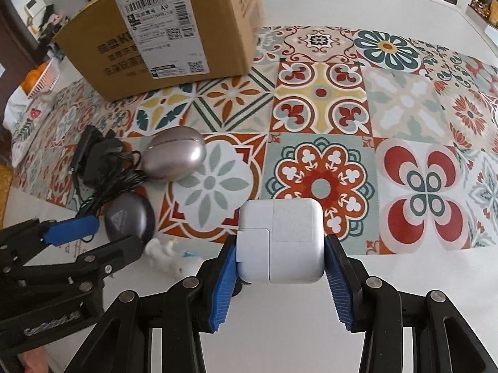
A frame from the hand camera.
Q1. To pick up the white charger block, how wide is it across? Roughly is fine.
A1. The white charger block: about 4 centimeters.

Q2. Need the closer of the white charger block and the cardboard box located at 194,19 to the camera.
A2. The nearer one is the white charger block.

